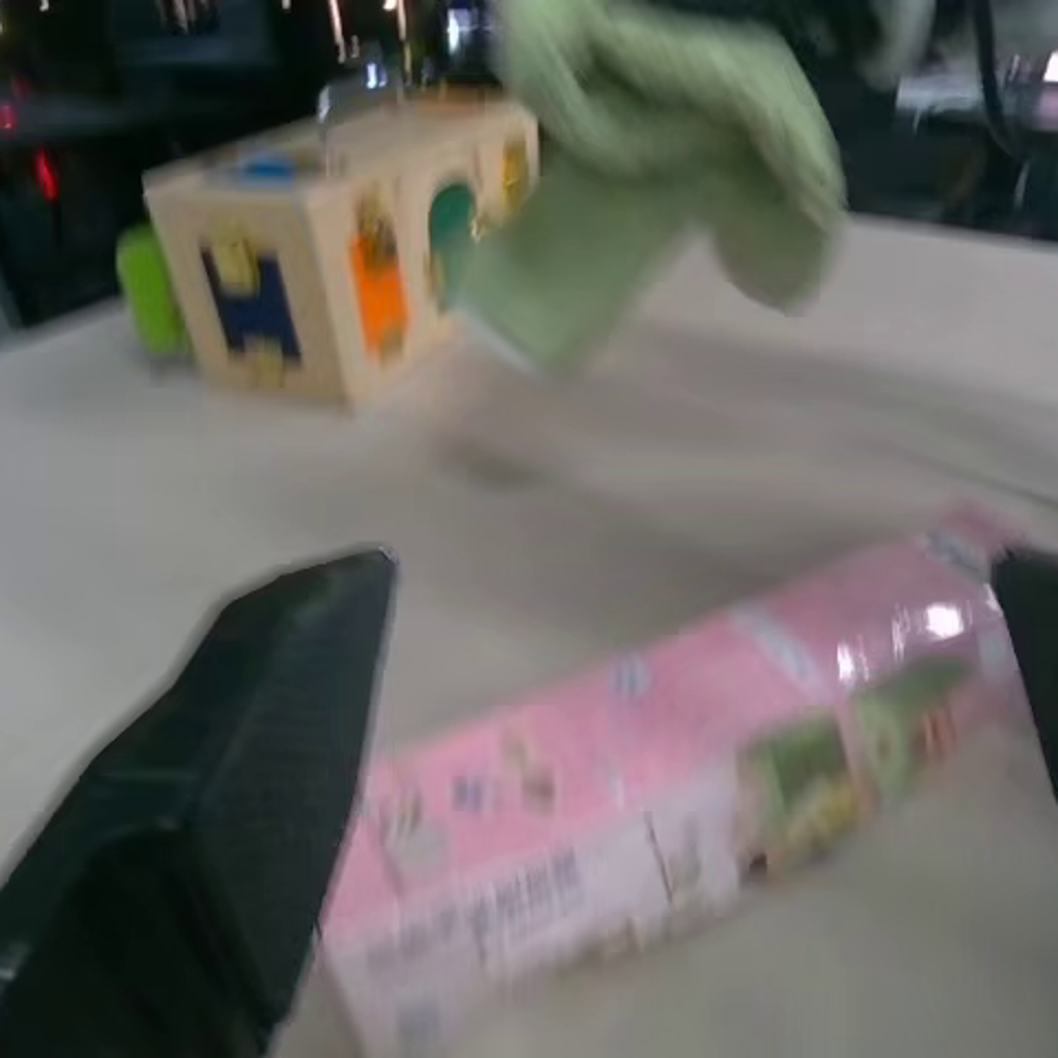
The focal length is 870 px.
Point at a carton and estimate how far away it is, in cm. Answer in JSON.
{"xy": [673, 774], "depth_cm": 21.5}
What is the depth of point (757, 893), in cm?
24.4
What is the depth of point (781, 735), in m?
0.228
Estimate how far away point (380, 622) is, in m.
0.096
